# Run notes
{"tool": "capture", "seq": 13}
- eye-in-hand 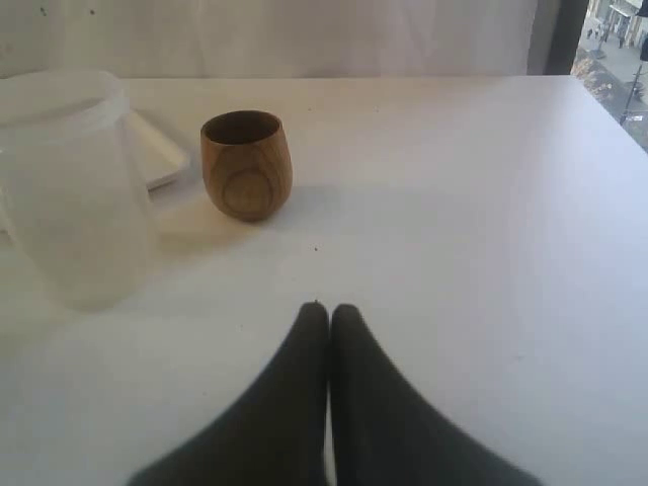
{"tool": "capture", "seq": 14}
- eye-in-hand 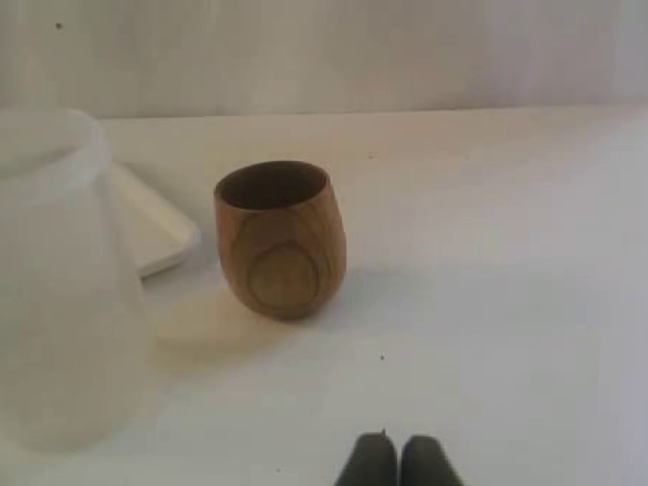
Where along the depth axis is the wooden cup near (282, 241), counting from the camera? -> 42.1 cm.
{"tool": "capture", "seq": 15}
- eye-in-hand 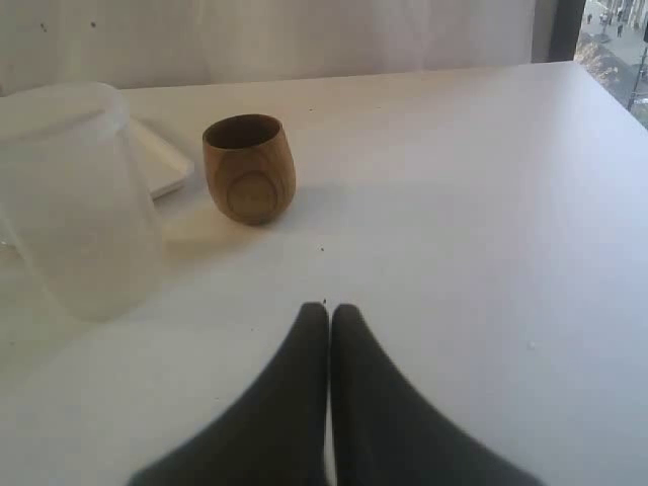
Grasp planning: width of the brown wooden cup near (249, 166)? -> 7.9 cm.
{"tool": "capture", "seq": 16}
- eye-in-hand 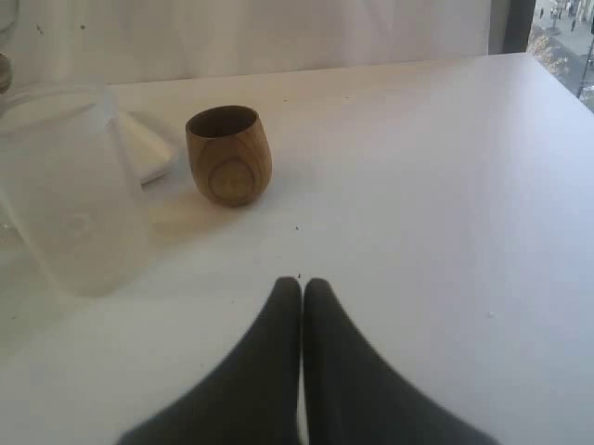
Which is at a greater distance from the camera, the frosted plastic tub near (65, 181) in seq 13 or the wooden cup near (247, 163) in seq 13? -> The wooden cup.
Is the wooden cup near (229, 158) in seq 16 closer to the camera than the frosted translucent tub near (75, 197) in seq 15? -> No.
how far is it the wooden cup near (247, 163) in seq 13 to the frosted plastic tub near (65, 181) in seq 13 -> 14.6 cm.
